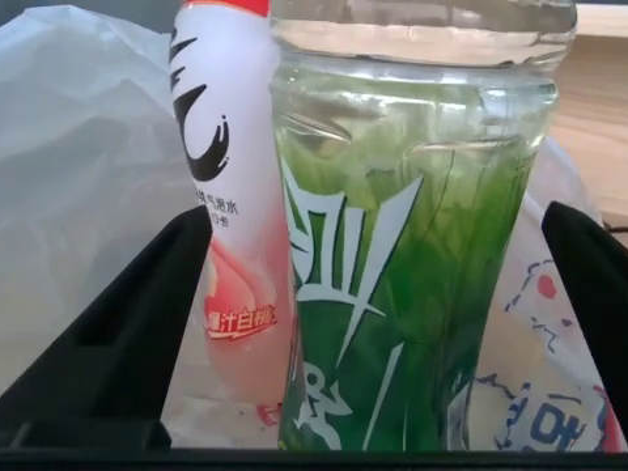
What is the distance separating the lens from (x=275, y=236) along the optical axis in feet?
0.462

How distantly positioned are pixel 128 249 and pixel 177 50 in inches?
5.21

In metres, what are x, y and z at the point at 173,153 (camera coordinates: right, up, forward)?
(-0.068, 0.040, 0.212)

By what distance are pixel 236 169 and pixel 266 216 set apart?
0.057 feet

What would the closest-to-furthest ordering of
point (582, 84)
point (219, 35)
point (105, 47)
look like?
point (219, 35) < point (105, 47) < point (582, 84)

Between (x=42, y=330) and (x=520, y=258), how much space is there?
0.717 ft

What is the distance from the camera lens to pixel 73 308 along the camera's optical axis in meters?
0.209

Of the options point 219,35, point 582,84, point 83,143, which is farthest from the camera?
point 582,84

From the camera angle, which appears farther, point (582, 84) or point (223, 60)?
point (582, 84)

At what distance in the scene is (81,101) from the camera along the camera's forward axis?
0.561 feet

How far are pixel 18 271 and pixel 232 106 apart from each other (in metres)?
0.129

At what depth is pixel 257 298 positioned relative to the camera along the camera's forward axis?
0.156 m

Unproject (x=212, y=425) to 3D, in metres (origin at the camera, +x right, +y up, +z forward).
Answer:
(-0.044, -0.082, 0.189)

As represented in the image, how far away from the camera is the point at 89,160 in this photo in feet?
0.662

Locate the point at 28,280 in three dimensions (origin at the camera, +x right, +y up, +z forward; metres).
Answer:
(-0.121, -0.019, 0.190)

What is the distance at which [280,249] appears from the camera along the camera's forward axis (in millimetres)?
144

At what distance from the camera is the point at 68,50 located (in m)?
0.150

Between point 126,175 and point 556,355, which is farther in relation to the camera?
point 126,175

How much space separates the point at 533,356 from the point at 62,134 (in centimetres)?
22.4

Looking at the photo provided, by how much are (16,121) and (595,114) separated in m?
0.412

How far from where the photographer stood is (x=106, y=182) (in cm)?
21.3

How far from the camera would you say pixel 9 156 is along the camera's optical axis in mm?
164

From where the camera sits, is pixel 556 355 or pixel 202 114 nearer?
pixel 202 114
